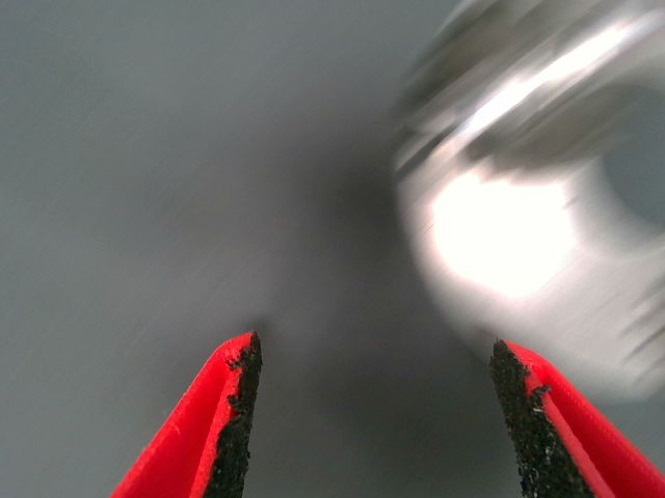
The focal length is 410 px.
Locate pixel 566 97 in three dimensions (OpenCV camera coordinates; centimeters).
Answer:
(6.2, -4.3, 11.0)

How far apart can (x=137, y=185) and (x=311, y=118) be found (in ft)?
0.155

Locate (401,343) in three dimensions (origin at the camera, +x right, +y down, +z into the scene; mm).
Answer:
(17, 25, 111)

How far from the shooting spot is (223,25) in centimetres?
10.1

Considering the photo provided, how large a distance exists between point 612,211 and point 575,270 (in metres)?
0.021

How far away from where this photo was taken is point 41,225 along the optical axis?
0.099 meters

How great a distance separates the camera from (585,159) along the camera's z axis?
114 mm

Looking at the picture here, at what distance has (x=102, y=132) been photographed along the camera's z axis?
99 millimetres

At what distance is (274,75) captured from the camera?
10.3cm

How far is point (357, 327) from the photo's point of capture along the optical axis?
0.110m

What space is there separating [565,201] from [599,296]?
0.029 meters

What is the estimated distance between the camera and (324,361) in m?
0.109

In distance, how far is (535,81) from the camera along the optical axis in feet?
0.357

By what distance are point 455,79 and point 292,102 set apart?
44 millimetres

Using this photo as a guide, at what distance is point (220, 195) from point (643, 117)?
0.120 meters

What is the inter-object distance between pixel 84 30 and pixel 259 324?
0.277ft

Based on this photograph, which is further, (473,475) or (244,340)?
(473,475)

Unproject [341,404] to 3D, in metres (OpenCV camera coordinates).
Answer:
(0.000, 0.041, 0.110)

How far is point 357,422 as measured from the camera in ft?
0.365
